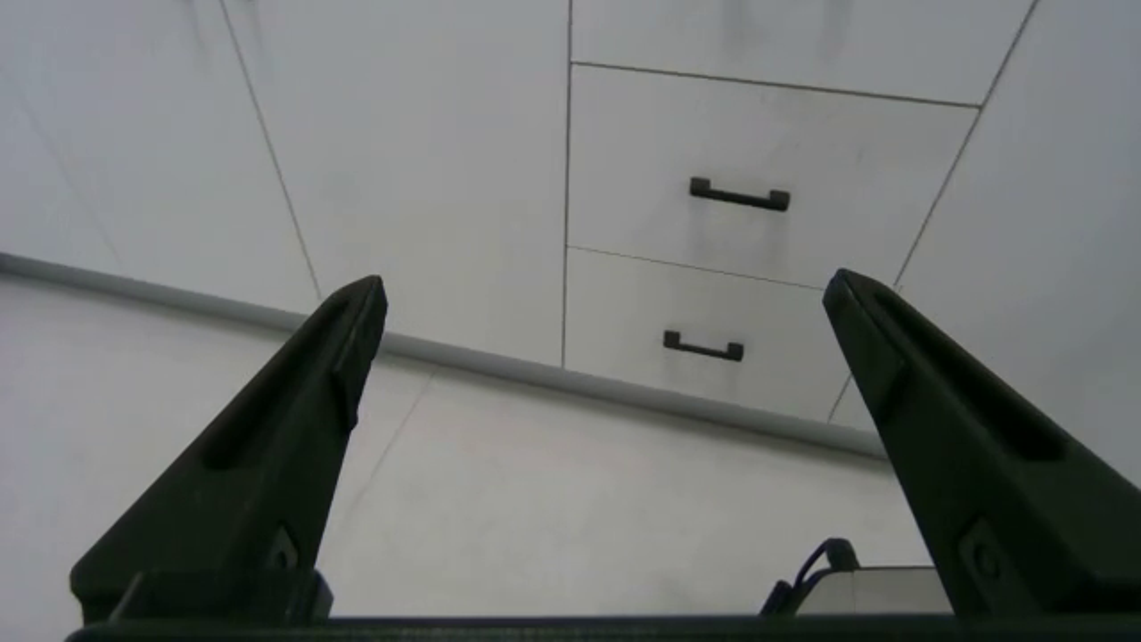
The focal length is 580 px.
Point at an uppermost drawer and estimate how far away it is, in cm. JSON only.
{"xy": [783, 36], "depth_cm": 51.8}
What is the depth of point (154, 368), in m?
0.98
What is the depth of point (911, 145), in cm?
54.5
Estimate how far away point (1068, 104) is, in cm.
49.4
